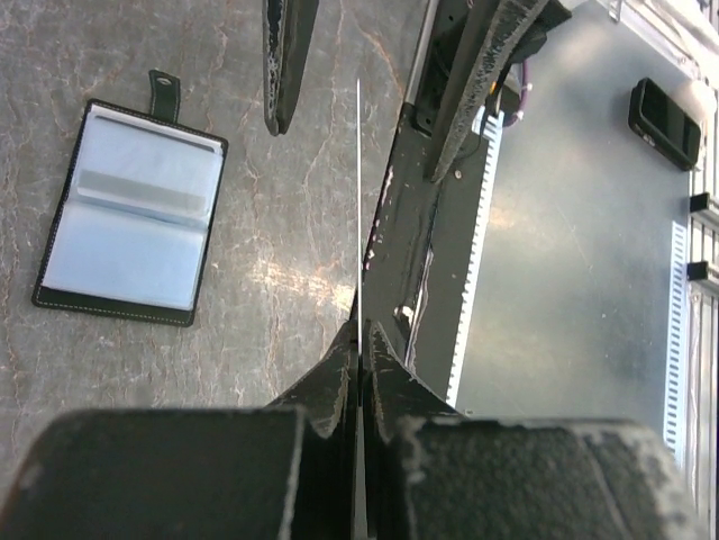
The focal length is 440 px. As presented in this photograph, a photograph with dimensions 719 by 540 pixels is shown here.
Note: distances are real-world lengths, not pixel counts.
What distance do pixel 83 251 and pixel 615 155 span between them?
0.649m

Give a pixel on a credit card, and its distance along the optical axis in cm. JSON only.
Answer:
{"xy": [358, 203], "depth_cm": 41.5}

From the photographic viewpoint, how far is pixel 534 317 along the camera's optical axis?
1.635ft

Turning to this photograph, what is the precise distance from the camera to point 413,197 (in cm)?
45.0

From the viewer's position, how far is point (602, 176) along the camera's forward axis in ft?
1.955

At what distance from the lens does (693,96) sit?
67.9 cm

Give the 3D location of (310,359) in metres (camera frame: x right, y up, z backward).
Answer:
(-0.048, -0.075, -0.378)

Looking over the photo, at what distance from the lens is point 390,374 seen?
0.095 metres

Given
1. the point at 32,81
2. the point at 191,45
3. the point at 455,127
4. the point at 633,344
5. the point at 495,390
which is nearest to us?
the point at 455,127

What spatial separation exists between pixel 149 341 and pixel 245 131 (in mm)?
191

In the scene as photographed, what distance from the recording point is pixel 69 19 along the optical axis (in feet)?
1.088

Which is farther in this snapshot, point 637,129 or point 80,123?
point 637,129

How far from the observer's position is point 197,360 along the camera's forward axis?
0.337 meters

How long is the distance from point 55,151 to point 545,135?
52.0 centimetres

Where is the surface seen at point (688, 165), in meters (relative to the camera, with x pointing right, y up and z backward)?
(0.504, 0.165, -0.681)

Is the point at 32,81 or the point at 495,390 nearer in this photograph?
the point at 32,81

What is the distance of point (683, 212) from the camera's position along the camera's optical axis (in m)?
0.671

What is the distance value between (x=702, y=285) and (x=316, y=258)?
2.001 feet
